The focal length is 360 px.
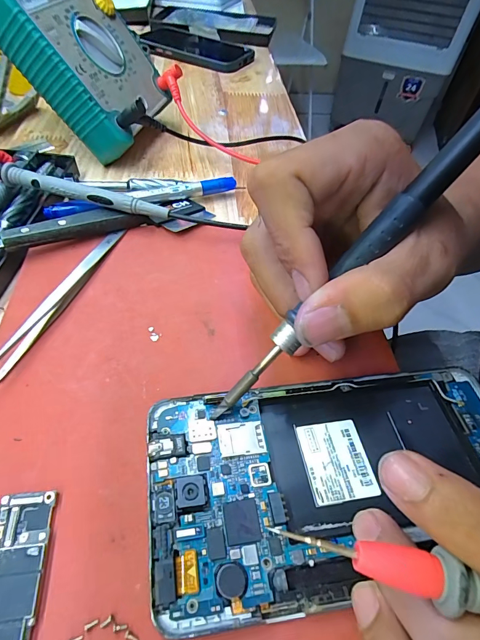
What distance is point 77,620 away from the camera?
0.357 ft

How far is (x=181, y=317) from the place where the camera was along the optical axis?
188 mm

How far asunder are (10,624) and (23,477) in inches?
1.76

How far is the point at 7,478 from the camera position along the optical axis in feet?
0.433

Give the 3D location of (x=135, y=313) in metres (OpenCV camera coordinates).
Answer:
(-0.055, -0.003, 0.186)

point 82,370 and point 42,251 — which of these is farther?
point 42,251

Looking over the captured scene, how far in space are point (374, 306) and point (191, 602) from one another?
0.359 ft

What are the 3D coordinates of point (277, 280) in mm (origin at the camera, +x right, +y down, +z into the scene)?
(14, -16, 147)

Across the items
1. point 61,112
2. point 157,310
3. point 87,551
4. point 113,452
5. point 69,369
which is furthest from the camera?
point 61,112

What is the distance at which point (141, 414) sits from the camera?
15.2cm

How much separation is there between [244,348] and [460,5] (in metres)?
2.101

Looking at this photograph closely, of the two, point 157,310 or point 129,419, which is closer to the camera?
point 129,419

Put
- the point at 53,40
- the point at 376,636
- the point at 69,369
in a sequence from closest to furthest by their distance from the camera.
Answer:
the point at 376,636
the point at 69,369
the point at 53,40

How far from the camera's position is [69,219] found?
0.213 metres

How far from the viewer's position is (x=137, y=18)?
1.802 ft

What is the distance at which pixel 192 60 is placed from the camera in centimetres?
45.7

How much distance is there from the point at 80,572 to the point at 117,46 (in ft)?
1.125

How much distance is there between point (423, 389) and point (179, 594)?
0.129m

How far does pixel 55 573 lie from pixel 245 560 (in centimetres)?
6.2

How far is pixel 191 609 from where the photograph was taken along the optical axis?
0.109 m

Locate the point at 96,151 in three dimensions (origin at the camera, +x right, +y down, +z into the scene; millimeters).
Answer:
(-113, -131, 277)

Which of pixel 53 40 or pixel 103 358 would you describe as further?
pixel 53 40

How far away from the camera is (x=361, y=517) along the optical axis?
0.125 meters
